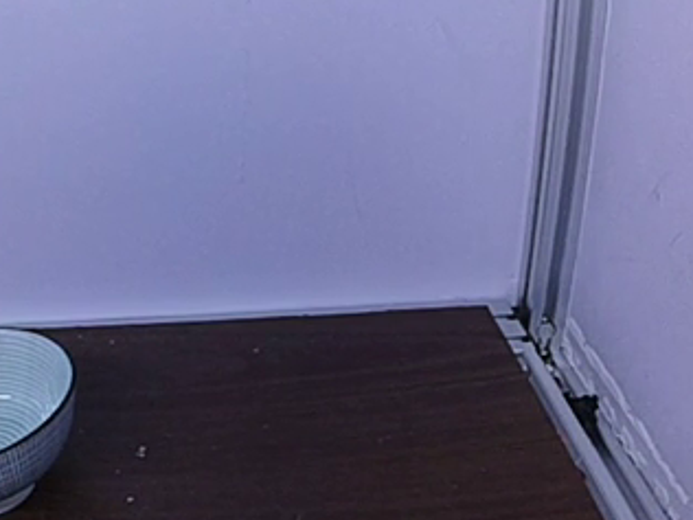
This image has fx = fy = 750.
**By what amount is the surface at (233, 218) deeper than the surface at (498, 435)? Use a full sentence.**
The surface at (233, 218) sits deeper in the scene than the surface at (498, 435), by 0.110 m.

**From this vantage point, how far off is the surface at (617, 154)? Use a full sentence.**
The surface at (617, 154) has a depth from the camera of 0.433 m.

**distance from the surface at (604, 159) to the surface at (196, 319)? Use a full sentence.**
Between the surface at (604, 159) and the surface at (196, 319), the distance is 0.295 m.

